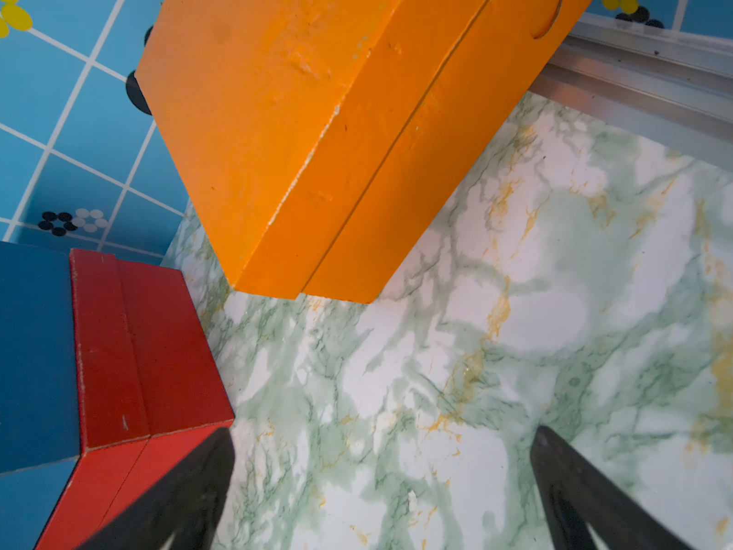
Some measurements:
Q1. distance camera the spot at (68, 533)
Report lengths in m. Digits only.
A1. 0.280

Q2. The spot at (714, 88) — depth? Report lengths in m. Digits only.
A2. 0.164

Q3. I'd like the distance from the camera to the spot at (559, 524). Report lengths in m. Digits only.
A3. 0.079

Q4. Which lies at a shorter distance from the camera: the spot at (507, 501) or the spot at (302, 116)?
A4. spot at (302, 116)

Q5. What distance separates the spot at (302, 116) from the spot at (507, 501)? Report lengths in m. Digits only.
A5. 0.216

